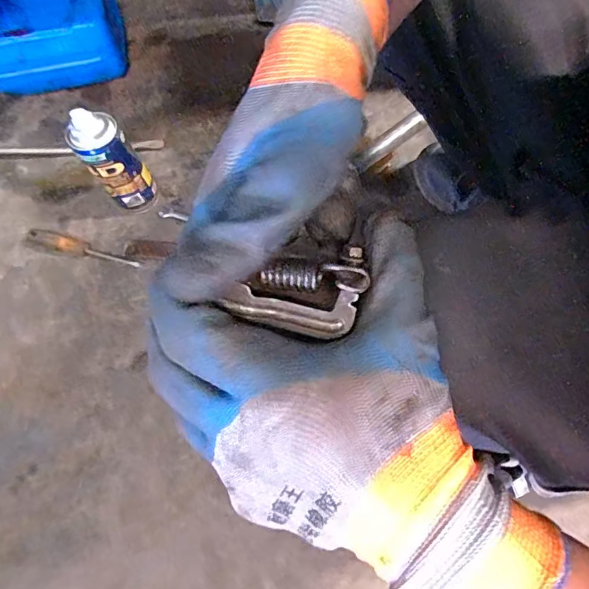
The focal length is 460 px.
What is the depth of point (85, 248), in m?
0.663
